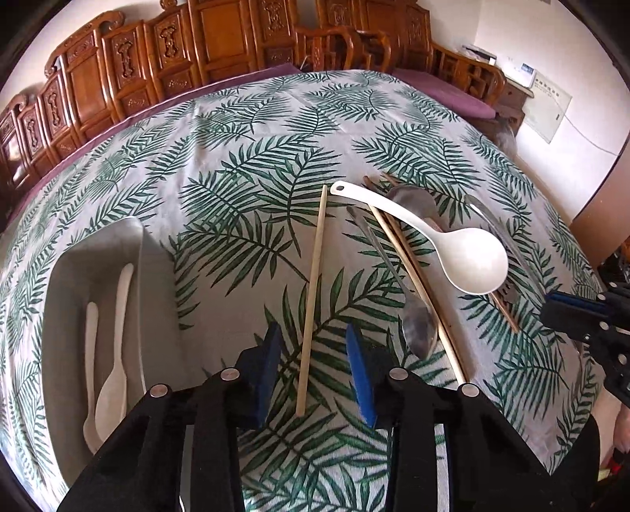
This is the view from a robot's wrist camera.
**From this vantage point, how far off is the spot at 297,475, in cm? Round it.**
11cm.

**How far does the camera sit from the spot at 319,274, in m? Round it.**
0.18m.

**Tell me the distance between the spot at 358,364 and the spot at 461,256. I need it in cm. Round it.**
14cm.

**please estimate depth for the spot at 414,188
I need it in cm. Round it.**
22cm.

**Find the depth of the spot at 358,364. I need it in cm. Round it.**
9cm.

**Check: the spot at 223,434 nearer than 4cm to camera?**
No.

